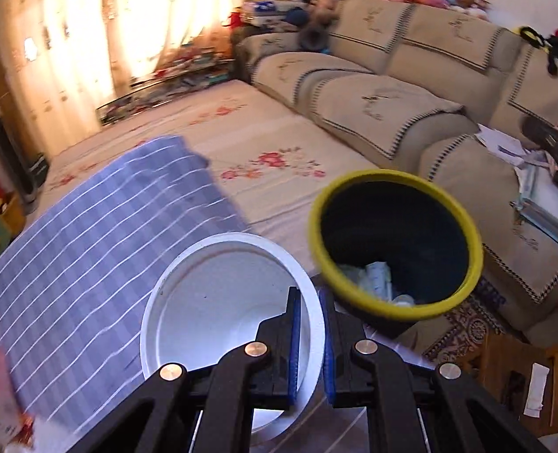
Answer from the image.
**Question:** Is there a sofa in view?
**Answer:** Yes, along the upper right.

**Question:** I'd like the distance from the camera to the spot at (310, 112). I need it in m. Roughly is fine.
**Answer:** 1.4 meters.

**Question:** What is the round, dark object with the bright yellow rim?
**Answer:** It looks like an open bin or tub with a few things inside it.

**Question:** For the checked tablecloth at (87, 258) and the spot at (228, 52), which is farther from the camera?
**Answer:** The spot at (228, 52).

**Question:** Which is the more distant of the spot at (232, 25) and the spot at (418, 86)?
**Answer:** The spot at (232, 25).

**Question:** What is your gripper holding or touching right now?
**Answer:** It is holding a round white object that looks like a plate or shallow bowl.

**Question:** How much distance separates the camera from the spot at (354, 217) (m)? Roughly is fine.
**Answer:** 0.4 meters.

